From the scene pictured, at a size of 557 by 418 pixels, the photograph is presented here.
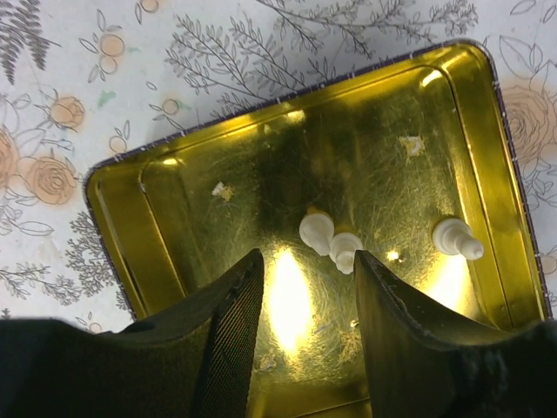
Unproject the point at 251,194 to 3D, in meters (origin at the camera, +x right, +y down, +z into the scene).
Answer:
(-0.014, -0.008, 0.203)

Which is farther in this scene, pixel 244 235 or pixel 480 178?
pixel 244 235

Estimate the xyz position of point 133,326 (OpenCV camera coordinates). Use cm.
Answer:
(-2.9, 2.4, 7.8)

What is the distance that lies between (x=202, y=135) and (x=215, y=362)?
142 millimetres

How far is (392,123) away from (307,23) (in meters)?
0.07

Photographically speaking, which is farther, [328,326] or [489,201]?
[328,326]

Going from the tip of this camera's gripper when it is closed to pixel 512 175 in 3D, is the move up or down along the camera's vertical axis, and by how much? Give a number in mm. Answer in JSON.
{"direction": "up", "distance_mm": 33}

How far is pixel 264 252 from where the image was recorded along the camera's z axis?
0.21 m

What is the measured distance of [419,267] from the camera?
19.8 centimetres

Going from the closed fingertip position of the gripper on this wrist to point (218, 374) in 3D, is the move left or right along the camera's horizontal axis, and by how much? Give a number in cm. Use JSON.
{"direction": "left", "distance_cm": 2.5}

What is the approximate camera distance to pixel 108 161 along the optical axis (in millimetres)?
158

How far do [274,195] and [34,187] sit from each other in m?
0.14

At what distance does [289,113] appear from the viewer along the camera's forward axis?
193 millimetres

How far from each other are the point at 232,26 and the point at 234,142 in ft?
0.19

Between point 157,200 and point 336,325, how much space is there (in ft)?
0.40

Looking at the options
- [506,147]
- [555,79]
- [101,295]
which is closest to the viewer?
[506,147]

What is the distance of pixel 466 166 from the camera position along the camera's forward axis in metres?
0.18

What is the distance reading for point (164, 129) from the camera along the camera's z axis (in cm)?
20.9

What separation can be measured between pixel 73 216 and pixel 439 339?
0.22m

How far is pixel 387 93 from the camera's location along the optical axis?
185 mm

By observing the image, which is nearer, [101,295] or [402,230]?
[402,230]

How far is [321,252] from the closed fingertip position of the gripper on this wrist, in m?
0.04

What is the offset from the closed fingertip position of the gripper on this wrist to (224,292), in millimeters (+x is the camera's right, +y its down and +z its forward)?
(-26, 2, -49)

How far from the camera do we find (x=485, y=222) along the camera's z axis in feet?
0.62

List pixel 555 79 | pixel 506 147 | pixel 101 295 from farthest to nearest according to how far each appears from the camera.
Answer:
pixel 101 295, pixel 555 79, pixel 506 147

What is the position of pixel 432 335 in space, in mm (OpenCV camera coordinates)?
(27, 22, 64)

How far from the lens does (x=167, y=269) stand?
0.697 feet
